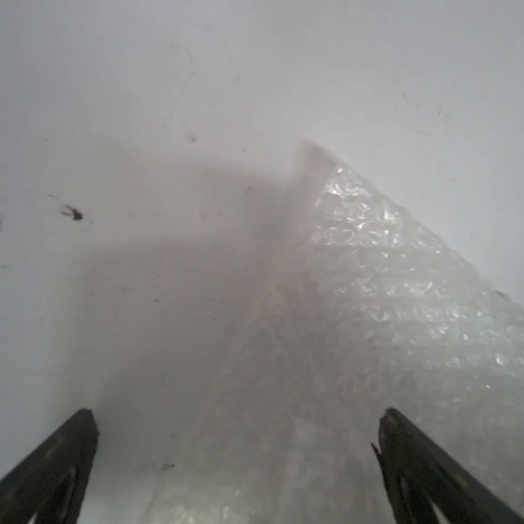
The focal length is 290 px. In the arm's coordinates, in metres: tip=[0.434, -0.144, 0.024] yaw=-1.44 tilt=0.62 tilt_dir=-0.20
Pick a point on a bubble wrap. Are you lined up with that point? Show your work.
Bubble wrap: at (381, 324)
Where the gripper would land, going straight down: (228, 408)
Error right in the image ≈ 0.063 m
Error up in the image ≈ 0.027 m
Image right, in the arm's axes = (cos(yaw), sin(yaw)) = (cos(-1.44), sin(-1.44)) = (0.130, -0.991)
Image up, in the arm's axes = (-sin(yaw), cos(yaw)) = (0.991, 0.130)
Move = error right · image right + error up · image up = 0.063 · (0.130, -0.991) + 0.027 · (0.991, 0.130) = (0.035, -0.059) m
Goal = tip + move = (0.434, -0.144) + (0.035, -0.059) = (0.469, -0.203) m
Distance to move = √(0.035² + (-0.059)²) = 0.069 m
Lined up (within 0.02 m)? 0.069 ≥ 0.02, so no
